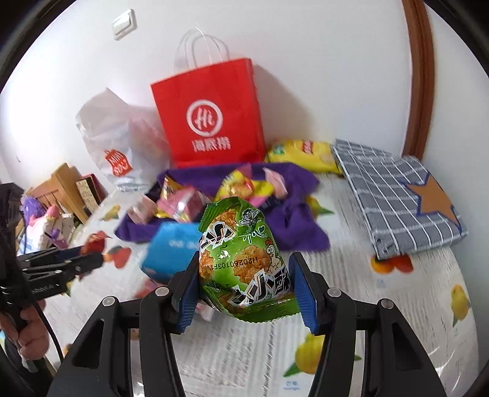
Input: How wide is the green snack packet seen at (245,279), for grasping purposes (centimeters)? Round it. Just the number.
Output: 5
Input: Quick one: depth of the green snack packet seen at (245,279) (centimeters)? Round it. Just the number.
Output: 9
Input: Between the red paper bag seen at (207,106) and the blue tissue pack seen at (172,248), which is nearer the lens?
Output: blue tissue pack
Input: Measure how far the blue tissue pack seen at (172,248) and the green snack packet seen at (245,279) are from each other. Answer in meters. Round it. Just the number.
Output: 0.17
